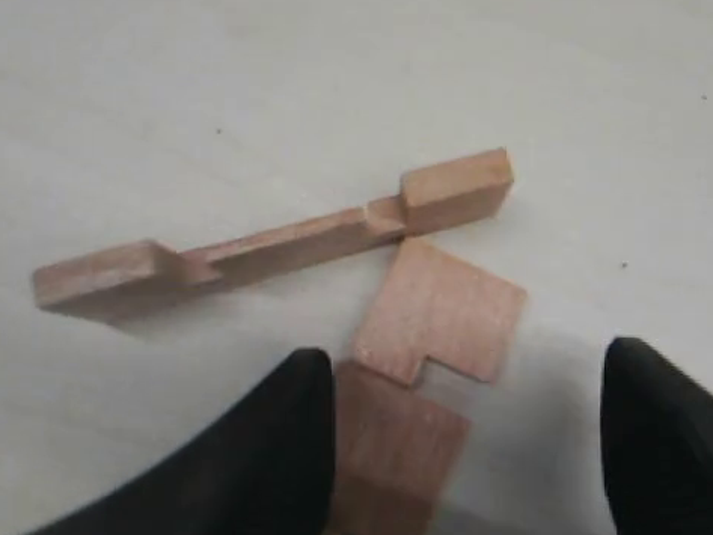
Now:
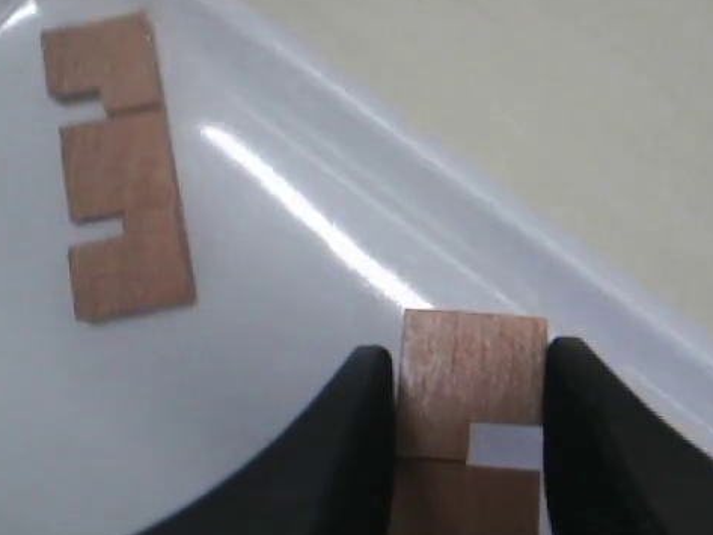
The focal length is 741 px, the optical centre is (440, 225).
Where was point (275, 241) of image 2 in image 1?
out of view
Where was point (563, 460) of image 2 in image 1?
on the gripper
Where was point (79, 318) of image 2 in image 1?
out of view
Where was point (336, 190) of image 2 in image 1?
out of view
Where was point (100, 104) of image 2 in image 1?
out of view
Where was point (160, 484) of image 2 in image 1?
out of view
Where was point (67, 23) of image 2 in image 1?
out of view
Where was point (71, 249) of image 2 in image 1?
out of view
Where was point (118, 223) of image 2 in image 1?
out of view
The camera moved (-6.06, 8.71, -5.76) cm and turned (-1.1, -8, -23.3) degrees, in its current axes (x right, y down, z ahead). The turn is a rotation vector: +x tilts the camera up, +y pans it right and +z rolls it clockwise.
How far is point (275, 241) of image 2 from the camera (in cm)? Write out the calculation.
Match in image 1: out of view, so can't triangulate
Estimated depth ~ 18.2 cm
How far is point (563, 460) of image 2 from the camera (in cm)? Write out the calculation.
Match in image 1: it moves with the camera, so can't triangulate
Estimated depth ~ 10.1 cm
